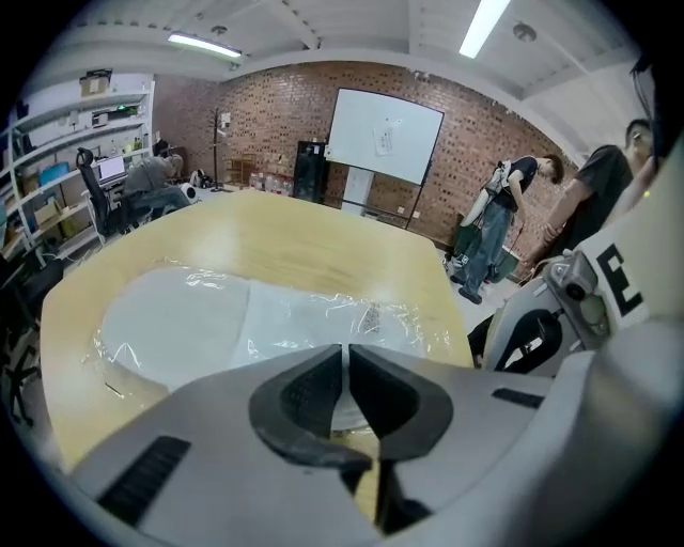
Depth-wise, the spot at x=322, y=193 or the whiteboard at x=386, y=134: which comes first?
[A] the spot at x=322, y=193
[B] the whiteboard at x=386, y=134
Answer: [B]
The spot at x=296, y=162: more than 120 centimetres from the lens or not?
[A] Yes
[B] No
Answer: [A]
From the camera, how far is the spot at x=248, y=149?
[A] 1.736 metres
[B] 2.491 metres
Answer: [B]
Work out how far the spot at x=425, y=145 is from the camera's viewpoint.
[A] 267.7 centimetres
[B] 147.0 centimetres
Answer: [B]
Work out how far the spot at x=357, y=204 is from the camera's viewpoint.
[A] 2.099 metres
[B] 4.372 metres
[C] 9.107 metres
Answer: [A]
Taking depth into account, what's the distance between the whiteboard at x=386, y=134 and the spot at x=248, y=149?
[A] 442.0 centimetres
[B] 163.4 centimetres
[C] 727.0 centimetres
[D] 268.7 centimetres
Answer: [D]
